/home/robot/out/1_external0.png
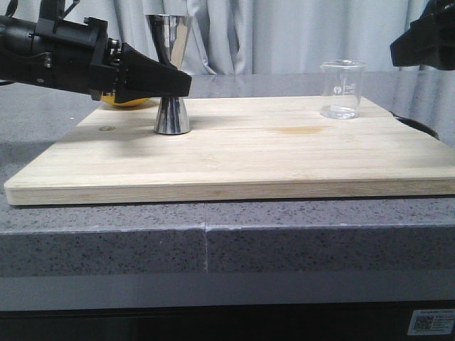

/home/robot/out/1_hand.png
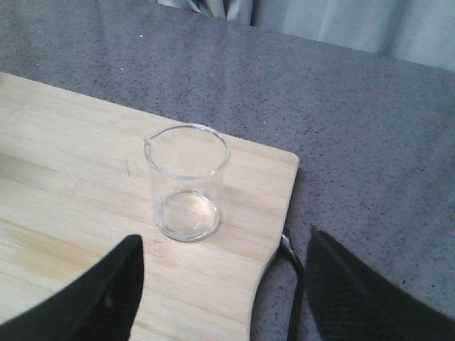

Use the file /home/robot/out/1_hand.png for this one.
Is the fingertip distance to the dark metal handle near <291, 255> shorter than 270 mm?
Yes.
